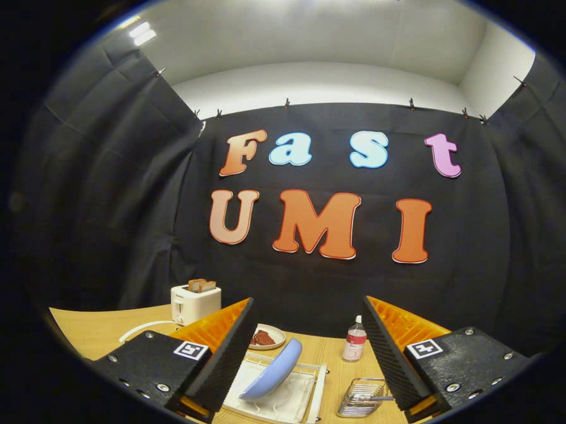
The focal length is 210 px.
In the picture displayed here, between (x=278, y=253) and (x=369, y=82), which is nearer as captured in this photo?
(x=278, y=253)

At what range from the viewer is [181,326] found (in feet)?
1.738

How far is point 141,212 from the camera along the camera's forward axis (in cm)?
90.6

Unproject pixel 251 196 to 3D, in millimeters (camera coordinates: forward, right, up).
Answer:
(954, -147, 82)

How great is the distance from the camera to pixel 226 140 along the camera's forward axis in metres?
1.142

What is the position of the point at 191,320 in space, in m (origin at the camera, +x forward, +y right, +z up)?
(0.541, -0.314, -0.401)

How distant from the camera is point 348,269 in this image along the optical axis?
2.370 feet

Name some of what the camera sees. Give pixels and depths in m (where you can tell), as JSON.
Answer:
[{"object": "red label", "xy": [354, 340], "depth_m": 0.413}, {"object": "light blue plate", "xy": [273, 371]}, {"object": "white toaster", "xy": [194, 303], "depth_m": 0.566}, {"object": "white dish rack", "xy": [313, 394]}, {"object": "small wire basket", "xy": [359, 399]}]

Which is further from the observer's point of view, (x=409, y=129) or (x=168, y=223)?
(x=168, y=223)

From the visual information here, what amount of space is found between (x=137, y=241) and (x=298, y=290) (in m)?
0.851

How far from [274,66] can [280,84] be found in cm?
52.7

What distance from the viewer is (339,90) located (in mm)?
1435

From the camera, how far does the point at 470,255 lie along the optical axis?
0.559 m

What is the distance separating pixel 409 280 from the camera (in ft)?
2.069

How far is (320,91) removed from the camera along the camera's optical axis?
4.824 feet

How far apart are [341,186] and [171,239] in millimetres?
956

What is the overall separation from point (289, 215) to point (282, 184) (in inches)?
6.74

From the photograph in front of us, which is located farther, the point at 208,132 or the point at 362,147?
the point at 208,132
